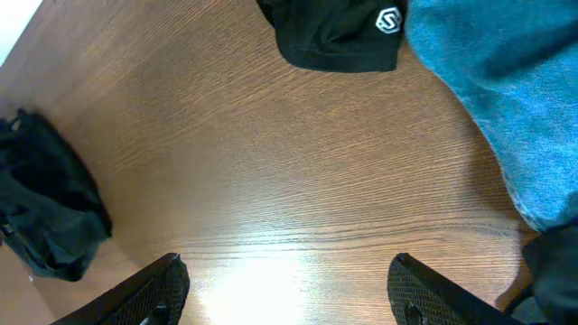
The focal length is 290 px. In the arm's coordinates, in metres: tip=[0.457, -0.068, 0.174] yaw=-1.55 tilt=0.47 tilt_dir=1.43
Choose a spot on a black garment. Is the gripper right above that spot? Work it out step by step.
Black garment: at (338, 34)
Going straight down, the gripper lands at: (384, 137)
Offset right in the picture ≈ -0.040 m
Offset up in the picture ≈ 0.080 m
Picture right, in the arm's axes = (cos(yaw), sin(yaw)) = (cos(-1.55), sin(-1.55)) = (0.021, -1.000)
Picture up, in the arm's axes = (-sin(yaw), cos(yaw)) = (1.000, 0.021)
Move = offset right × picture right + offset up × picture up = -0.040 × (0.021, -1.000) + 0.080 × (1.000, 0.021) = (0.079, 0.042) m
New position = tip + move = (0.457, -0.068) + (0.079, 0.042) = (0.536, -0.026) m
Length of the move = √(0.079² + 0.042²) = 0.089 m
Lined up (within 0.02 m)? 0.089 ≥ 0.02, so no
